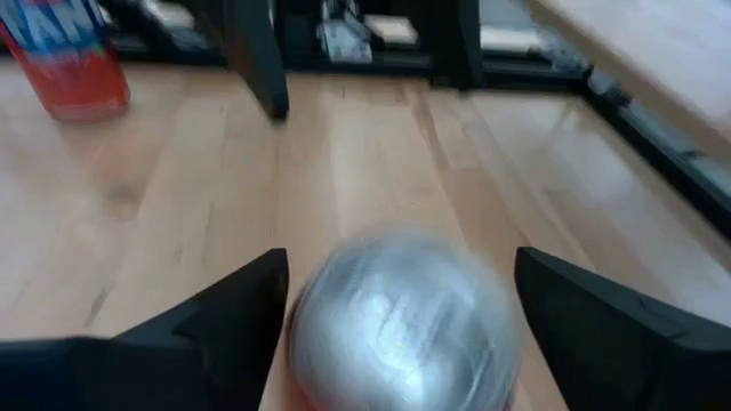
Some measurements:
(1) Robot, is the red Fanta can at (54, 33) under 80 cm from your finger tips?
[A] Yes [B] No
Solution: A
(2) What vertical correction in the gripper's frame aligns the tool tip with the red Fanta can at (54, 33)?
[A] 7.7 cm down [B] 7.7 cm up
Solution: B
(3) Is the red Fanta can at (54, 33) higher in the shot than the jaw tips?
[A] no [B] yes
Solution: B
